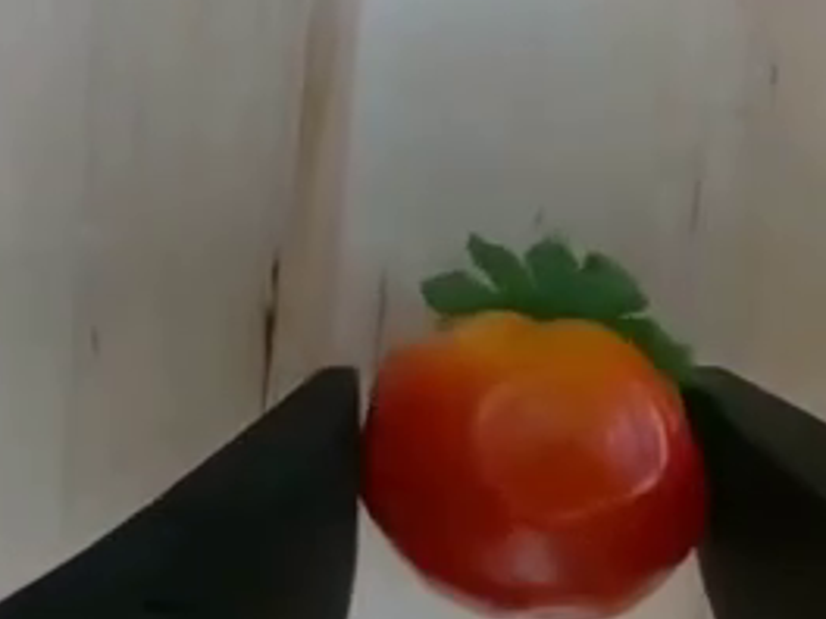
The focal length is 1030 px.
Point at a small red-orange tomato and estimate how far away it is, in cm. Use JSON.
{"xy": [530, 470], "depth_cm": 8.6}
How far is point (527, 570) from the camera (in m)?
0.086
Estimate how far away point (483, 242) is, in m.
0.113
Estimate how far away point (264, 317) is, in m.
0.114
